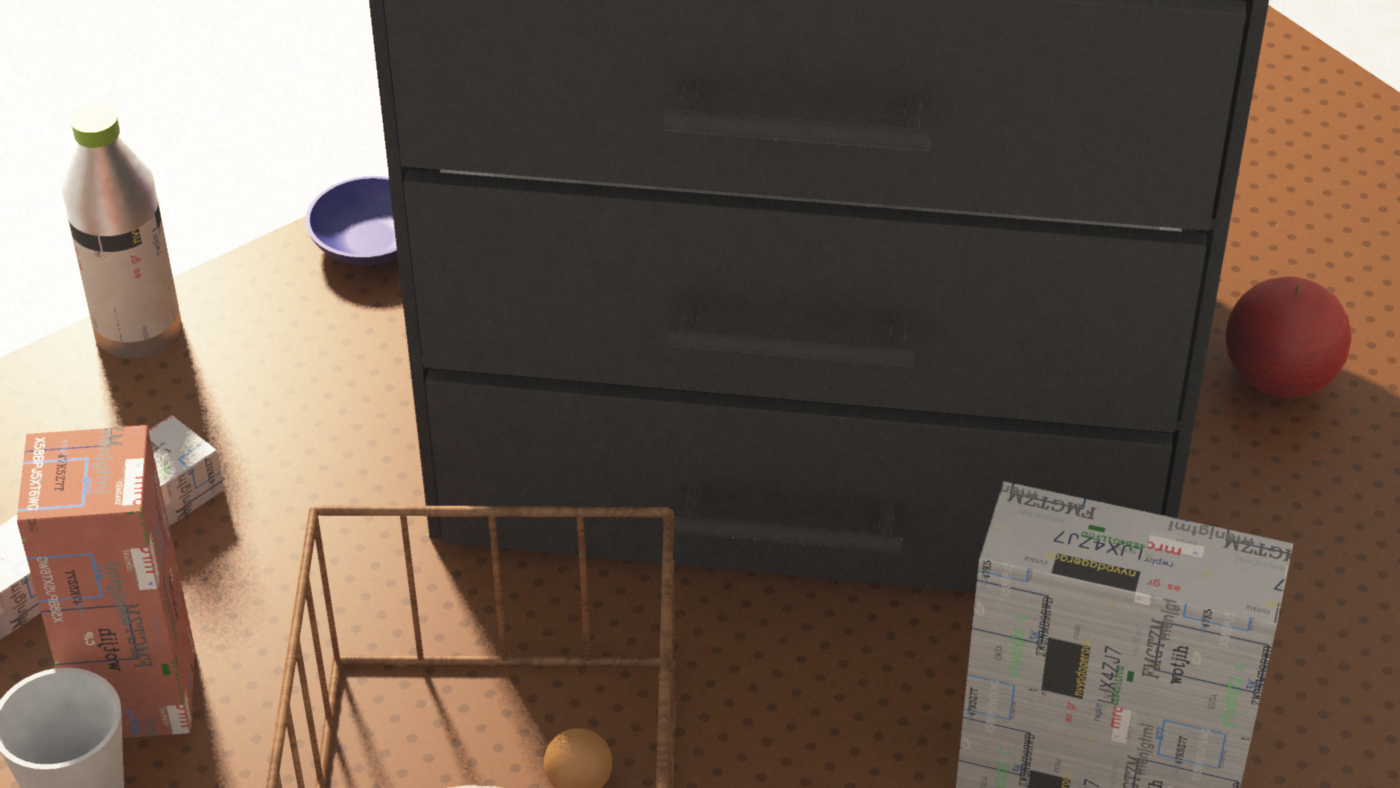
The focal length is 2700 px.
depth order point [1182, 694] vs the bottle at [119, 239] - farther = the bottle at [119, 239]
the ball at [578, 760] depth (from camera) = 5.1 ft
point [440, 287] range from camera = 5.1 ft
range to the box at [109, 570] = 4.9 ft
distance from the box at [109, 570] to point [1182, 694] = 1.9 ft
